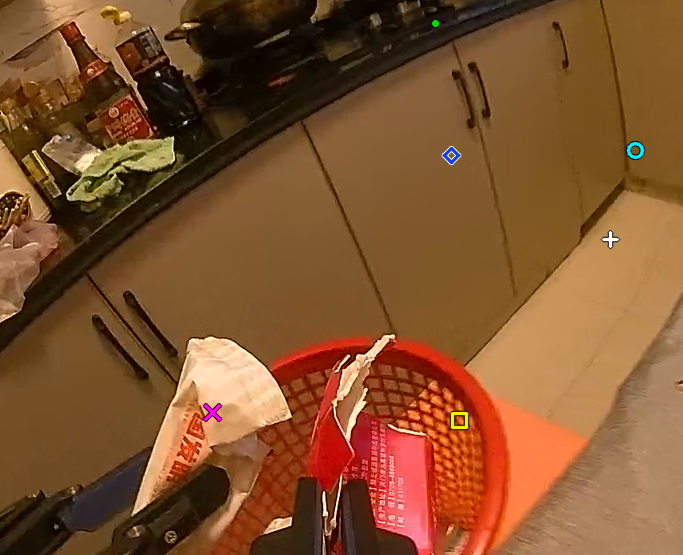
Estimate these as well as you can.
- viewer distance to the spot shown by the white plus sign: 54.6 in
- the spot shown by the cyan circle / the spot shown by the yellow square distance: 62.7 in
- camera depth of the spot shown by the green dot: 34.7 in
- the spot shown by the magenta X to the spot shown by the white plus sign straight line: 59.9 in
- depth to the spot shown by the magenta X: 6.9 in
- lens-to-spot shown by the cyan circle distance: 56.2 in
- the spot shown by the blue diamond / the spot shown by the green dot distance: 11.1 in
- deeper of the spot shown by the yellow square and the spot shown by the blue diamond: the spot shown by the blue diamond
